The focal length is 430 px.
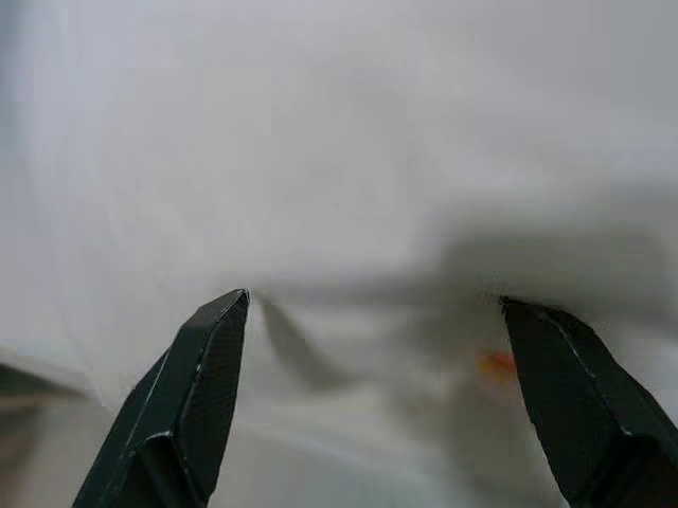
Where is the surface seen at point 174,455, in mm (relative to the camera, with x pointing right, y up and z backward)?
(-26, -32, -67)

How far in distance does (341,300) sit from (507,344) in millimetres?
41

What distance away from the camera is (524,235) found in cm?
8.6

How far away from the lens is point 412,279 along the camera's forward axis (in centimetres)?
10.0

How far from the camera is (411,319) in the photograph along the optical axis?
0.11 m

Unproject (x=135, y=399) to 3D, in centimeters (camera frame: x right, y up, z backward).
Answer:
(-3.3, -2.4, -7.0)

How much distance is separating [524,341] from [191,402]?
0.07 meters

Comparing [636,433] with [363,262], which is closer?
[636,433]

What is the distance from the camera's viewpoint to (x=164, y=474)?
68 mm

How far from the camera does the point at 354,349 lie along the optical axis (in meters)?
0.12

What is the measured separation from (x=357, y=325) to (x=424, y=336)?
0.02 m

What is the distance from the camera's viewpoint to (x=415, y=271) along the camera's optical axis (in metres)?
0.10

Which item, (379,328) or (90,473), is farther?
(379,328)

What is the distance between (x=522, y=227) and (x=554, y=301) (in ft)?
0.06

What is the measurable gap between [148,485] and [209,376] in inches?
0.77

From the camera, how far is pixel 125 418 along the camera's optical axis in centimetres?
6.7

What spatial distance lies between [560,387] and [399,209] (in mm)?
47

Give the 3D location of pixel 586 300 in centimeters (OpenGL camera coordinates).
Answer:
(5.1, -1.0, -8.8)

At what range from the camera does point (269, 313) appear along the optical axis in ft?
0.41

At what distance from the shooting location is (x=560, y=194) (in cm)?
8.2
